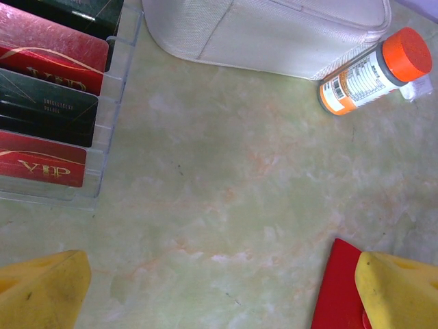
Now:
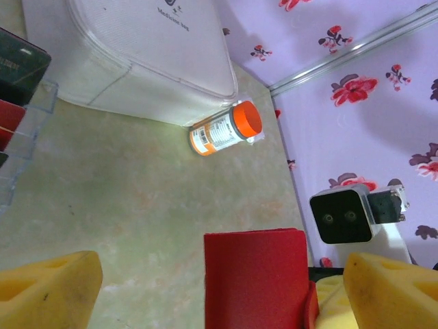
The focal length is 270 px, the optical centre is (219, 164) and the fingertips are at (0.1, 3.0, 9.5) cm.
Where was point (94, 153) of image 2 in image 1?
[204, 110]
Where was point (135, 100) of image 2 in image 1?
[247, 45]
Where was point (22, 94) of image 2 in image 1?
[107, 29]
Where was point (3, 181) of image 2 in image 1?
[104, 131]
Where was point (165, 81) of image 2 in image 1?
[282, 12]
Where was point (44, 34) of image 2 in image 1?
out of view
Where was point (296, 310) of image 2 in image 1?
out of view
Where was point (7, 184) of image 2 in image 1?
[108, 134]
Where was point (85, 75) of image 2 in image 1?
[188, 17]
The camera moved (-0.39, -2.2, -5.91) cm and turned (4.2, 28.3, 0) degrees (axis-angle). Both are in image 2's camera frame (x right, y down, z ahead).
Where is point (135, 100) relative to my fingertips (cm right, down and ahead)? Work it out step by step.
Match in image 1: (247, 45)
Lens distortion: small
Corrected for the turn = (247, 45) rotated by (-4.2, -28.3, 0) degrees = (109, 60)
Disparity in y = 60 - 100 = -40 px
Pixels from centre = 60 - 164 = -104 px
Depth = (focal length × move down - pixels from centre × move ahead) / disparity = (270 × (-2.2) - (-104) × (-5.91)) / (-40) = (-594 - 614.64) / (-40) = -1208.64 / (-40) = 30.2 cm
Right of the camera = (x - centre x) × depth / focal length = (135 - 219) × 30.2 / 270 = -9.4 cm
Down from the camera = (y - centre y) × depth / focal length = (100 - 164) × 30.2 / 270 = -7.2 cm
Offset = (right, down, depth) - fingertips = (-9.4, -7.2, 30.2) - (0.1, 3.0, 9.5) = (-9.5, -10.2, 20.7) cm
Between the fingers? no
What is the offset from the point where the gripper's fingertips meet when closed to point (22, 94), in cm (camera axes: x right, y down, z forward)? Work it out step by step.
Match in image 1: (107, 29)
Lens distortion: small
Corrected for the turn = (107, 29) rotated by (-4.2, -28.3, 0) degrees = (-100, 0)
Disparity in x = -100 - 22 = -122 px
Pixels from centre = -100 - 219 = -319 px
Depth = (focal length × move right - pixels from centre × move ahead) / disparity = (270 × (-0.39) - (-319) × (-5.91)) / (-122) = (-105.3 - 1885.29) / (-122) = -1990.59 / (-122) = 16.3 cm
Right of the camera = (x - centre x) × depth / focal length = (22 - 219) × 16.3 / 270 = -11.9 cm
Down from the camera = (y - centre y) × depth / focal length = (94 - 164) × 16.3 / 270 = -4.2 cm
Offset = (right, down, depth) - fingertips = (-11.9, -4.2, 16.3) - (0.1, 3.0, 9.5) = (-12.0, -7.2, 6.8) cm
Between the fingers? no
